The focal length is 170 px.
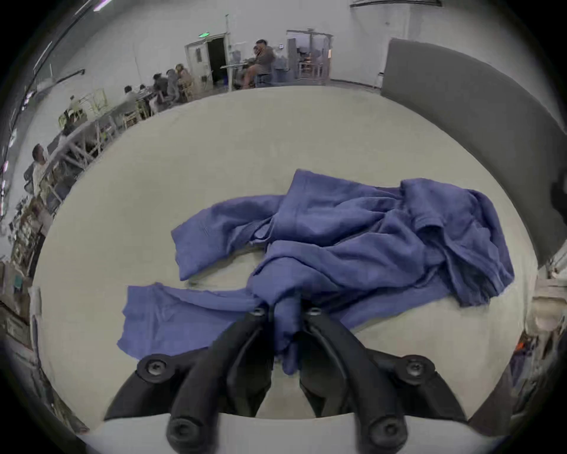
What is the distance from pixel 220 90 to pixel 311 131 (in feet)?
18.133

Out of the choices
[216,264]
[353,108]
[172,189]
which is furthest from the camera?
[353,108]

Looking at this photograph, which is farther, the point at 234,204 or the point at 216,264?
the point at 234,204

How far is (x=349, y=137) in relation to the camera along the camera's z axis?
0.327 m

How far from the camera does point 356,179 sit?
238 mm

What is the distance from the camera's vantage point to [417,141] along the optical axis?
0.362 meters

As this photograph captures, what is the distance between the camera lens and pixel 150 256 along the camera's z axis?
168 millimetres

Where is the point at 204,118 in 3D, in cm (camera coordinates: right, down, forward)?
(-26.7, -36.5, 44.9)

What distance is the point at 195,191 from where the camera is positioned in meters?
0.231

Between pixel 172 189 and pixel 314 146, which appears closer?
pixel 172 189

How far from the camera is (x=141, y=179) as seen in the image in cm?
26.8

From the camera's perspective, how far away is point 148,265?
0.160 m

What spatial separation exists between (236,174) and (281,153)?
9.2 centimetres

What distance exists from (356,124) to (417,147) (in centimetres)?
18.7

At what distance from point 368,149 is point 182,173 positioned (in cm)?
36.9

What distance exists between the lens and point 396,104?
0.706 meters

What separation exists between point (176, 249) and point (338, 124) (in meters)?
0.447

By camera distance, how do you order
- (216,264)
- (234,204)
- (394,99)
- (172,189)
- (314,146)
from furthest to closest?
(394,99) → (314,146) → (172,189) → (234,204) → (216,264)

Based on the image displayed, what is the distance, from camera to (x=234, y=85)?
10.024 feet

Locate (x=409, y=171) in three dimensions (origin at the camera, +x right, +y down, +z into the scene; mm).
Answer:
(247, -110, 259)

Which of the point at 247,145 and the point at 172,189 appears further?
the point at 247,145

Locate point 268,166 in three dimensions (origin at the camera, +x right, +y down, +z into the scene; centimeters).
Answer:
(-2.5, -9.8, 25.8)

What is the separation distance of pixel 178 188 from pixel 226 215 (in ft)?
0.403
